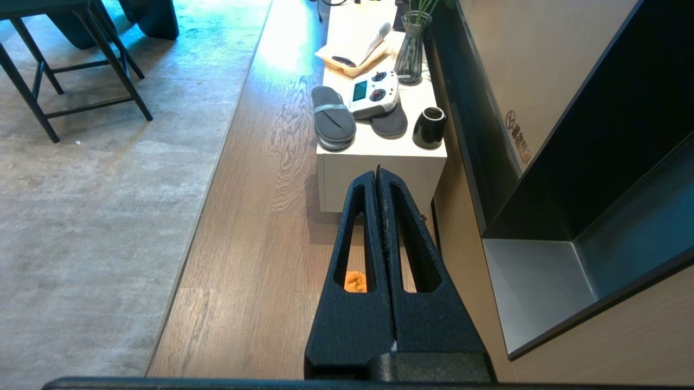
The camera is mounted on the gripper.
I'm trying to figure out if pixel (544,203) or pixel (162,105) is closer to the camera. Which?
Pixel (544,203).

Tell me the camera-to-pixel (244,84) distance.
Approx. 1.86 m.

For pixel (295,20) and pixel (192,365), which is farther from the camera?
Pixel (295,20).

